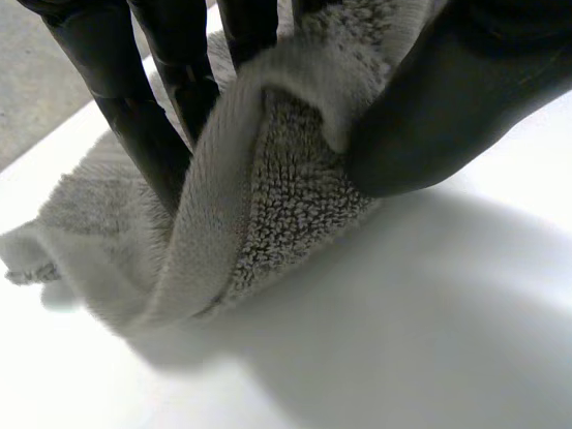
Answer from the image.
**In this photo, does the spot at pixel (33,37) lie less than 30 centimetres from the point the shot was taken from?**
No.

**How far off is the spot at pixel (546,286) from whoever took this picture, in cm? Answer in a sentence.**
The spot at pixel (546,286) appears at a camera distance of 16.3 centimetres.

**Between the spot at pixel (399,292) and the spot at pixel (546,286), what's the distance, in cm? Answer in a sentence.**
distance from the spot at pixel (399,292) to the spot at pixel (546,286) is roughly 6.0 centimetres

